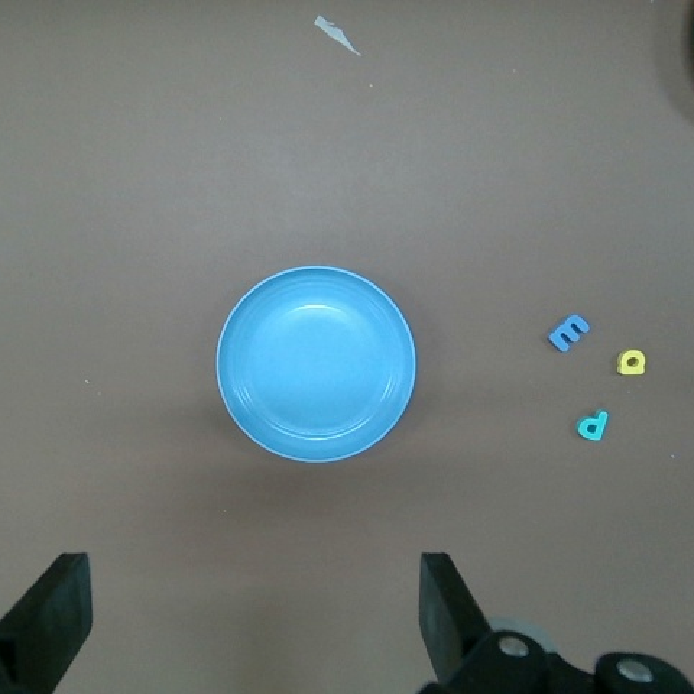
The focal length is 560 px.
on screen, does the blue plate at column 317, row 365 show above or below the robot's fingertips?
The blue plate at column 317, row 365 appears above the robot's fingertips in the frame.

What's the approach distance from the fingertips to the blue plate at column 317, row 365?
Close to 41.1 centimetres.

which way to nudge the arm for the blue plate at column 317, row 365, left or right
Right, judging by the image.

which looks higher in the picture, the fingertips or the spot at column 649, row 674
The fingertips are higher in the picture.

